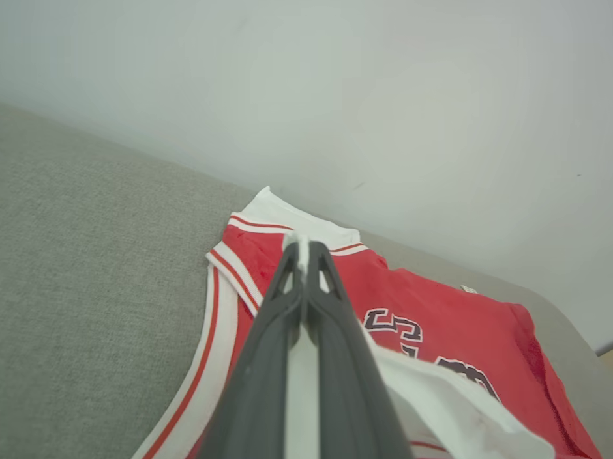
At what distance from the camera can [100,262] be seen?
202mm

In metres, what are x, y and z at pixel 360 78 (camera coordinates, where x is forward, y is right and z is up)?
(0.449, 0.077, 0.212)

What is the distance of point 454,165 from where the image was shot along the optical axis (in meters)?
0.56

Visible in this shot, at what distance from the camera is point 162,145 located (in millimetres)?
464

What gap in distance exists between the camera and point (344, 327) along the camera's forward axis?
0.07 m

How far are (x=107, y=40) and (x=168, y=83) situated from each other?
3.21 inches

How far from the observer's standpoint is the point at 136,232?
23.7 cm

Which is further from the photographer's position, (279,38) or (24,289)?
(279,38)

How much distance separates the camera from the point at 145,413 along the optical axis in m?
0.15

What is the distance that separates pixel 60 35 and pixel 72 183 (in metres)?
0.26

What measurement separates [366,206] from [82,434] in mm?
517

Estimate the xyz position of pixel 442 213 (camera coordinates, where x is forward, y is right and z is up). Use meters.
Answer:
(0.617, 0.265, 0.031)

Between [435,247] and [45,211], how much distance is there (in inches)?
25.58

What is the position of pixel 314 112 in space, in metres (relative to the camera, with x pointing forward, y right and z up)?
(0.469, 0.012, 0.172)

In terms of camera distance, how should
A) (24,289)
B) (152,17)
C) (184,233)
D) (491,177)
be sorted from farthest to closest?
1. (491,177)
2. (152,17)
3. (184,233)
4. (24,289)

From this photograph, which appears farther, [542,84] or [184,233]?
[542,84]

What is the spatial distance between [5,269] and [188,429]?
140 mm

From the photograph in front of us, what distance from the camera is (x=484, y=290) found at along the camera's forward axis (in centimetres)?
50.4

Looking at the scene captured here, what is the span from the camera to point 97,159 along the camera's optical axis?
11.22 inches

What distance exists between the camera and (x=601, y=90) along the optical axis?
19.78 inches

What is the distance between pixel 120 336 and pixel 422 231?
0.58 meters

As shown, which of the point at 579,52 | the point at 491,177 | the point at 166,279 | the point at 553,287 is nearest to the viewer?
the point at 166,279

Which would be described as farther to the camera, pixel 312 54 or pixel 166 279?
pixel 312 54
